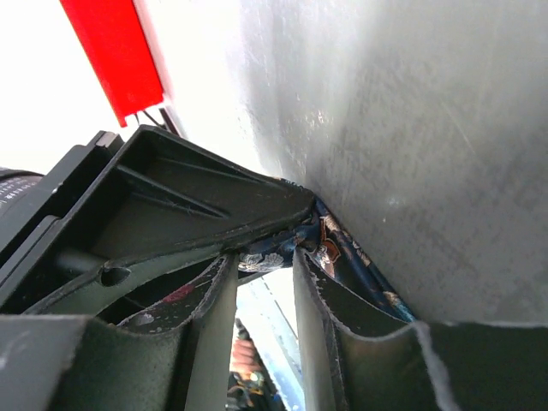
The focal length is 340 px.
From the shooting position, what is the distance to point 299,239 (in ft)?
0.463

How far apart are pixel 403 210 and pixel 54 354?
8.5cm

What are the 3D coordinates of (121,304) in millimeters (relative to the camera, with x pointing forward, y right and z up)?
(147, -67, -42)

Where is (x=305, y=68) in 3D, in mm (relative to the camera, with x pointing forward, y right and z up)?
(111, 10, 46)

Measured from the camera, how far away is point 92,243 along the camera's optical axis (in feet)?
0.417

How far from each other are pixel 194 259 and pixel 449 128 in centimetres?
9.8

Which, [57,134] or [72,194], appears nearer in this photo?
[72,194]

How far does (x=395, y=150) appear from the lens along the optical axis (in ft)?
0.285

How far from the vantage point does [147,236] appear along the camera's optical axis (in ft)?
0.427

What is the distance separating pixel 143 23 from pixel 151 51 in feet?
0.140

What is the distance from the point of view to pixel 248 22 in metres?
0.136

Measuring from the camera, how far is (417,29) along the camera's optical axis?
6.6 centimetres

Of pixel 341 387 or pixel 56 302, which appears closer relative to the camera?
pixel 341 387

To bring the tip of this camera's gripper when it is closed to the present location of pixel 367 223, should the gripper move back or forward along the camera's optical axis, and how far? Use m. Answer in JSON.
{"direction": "back", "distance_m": 0.034}

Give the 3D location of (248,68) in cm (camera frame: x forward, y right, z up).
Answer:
(15.6, -1.2, 6.5)

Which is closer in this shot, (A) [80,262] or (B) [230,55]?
(A) [80,262]

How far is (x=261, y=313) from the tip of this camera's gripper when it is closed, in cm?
31.7

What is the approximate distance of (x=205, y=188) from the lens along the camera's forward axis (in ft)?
0.470

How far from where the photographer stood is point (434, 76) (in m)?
0.067

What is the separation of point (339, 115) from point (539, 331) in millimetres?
81

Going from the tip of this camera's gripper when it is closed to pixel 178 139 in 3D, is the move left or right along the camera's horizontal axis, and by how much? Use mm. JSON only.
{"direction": "left", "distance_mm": 39}

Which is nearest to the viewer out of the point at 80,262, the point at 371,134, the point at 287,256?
the point at 371,134

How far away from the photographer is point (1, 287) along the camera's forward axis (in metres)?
0.104

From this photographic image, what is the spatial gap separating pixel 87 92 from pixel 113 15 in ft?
1.166

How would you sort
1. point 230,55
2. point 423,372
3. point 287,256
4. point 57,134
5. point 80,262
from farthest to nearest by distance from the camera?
point 57,134, point 230,55, point 287,256, point 80,262, point 423,372

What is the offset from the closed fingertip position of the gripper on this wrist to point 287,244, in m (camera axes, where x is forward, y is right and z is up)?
(-0.008, 0.009, 0.005)
